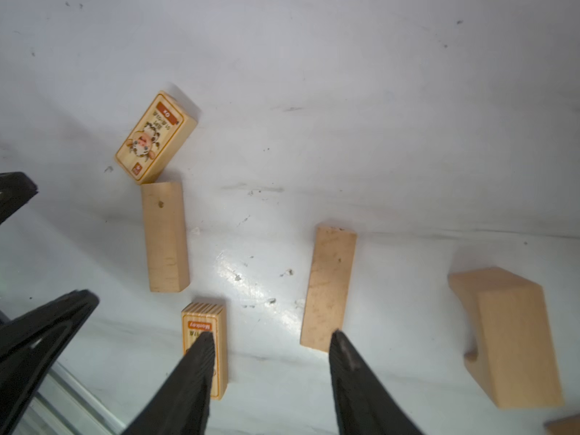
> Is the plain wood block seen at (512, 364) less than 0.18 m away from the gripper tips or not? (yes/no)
Yes
